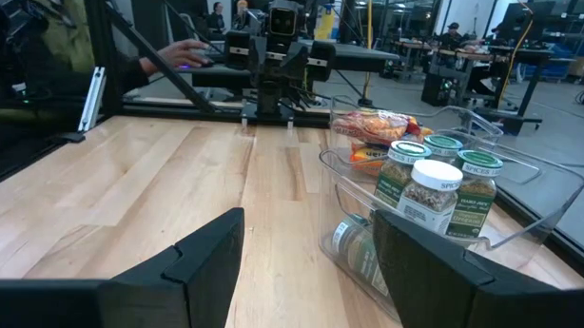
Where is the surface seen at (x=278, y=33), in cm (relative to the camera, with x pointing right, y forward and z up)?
(-2.4, 53.0, 22.4)

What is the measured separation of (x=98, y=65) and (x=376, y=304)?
65.3 cm

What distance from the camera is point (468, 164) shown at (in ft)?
0.970

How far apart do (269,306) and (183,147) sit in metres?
0.351

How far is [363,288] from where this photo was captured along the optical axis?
282 mm

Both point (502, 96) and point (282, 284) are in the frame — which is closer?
point (282, 284)

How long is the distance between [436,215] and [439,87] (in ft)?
12.754

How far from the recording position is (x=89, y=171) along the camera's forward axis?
16.79 inches

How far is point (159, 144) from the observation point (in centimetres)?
53.1

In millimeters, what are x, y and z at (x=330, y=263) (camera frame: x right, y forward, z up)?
(38, 308, -100)

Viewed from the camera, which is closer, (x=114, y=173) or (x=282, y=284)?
(x=282, y=284)

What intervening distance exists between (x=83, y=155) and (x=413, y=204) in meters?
0.478

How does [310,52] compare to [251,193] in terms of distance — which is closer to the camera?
[251,193]

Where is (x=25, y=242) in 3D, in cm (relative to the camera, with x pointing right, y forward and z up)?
(-26.4, 29.4, -7.8)

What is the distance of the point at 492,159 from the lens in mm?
305

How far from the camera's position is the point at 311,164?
0.508 metres

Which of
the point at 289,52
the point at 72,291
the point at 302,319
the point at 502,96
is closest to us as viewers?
the point at 72,291

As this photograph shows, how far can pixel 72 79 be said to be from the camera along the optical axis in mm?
640

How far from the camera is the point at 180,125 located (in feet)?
2.041

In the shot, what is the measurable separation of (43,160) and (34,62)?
1.099 ft

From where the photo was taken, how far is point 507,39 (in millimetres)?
3242

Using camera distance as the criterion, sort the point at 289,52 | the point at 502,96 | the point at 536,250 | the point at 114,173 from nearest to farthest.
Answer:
the point at 536,250, the point at 114,173, the point at 289,52, the point at 502,96

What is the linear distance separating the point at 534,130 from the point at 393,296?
12.730ft
